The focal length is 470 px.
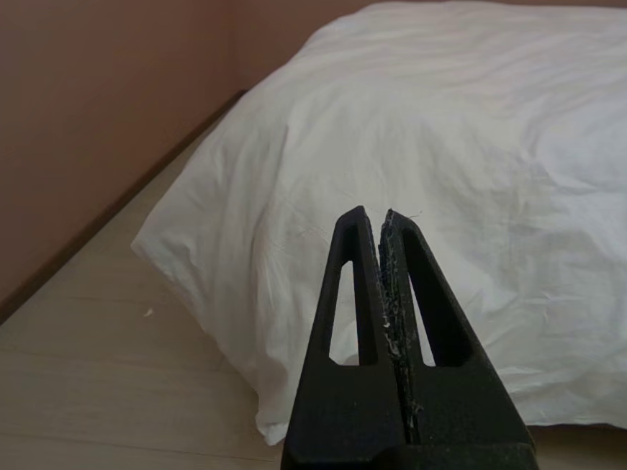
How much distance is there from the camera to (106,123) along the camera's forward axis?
1.544 metres

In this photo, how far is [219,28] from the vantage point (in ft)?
8.011

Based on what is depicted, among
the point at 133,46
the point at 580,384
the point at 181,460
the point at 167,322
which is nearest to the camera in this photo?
the point at 580,384

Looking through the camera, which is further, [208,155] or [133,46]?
[133,46]

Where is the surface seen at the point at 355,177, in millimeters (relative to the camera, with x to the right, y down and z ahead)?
(54, -72, 584)

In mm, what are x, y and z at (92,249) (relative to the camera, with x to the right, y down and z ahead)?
(-659, 44, 1439)

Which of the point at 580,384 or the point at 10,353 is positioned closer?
the point at 580,384

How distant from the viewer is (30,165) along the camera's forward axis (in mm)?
1233

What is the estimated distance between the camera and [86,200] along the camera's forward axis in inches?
57.71

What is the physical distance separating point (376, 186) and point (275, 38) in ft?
7.899

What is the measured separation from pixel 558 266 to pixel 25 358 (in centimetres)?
108.6

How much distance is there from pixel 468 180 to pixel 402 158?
87 mm

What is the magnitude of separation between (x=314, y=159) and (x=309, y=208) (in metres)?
0.067

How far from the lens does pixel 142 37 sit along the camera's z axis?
5.680ft

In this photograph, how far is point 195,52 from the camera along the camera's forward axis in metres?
2.181

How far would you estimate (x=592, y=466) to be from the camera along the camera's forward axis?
0.777 meters

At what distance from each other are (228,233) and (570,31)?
1071mm

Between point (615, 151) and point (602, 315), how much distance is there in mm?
202

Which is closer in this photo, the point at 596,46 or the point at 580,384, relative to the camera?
the point at 580,384

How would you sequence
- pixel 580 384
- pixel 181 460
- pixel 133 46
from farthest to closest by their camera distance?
1. pixel 133 46
2. pixel 181 460
3. pixel 580 384

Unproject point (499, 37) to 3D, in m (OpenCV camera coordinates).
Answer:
(0.433, -0.460, 1.067)

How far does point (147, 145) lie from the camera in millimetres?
1814

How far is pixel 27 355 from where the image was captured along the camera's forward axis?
1.066 meters
